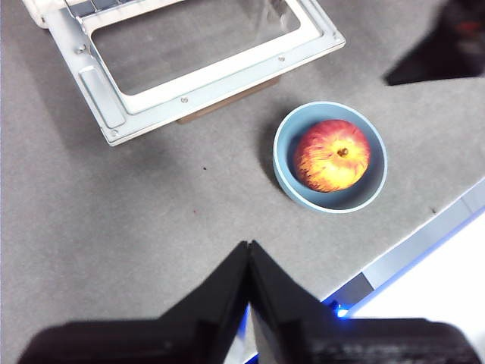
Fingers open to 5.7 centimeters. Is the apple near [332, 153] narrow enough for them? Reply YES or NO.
NO
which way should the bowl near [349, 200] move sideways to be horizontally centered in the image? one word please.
left
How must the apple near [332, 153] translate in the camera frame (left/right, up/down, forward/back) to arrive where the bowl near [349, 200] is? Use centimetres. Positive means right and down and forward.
[2.4, 4.7, 2.4]
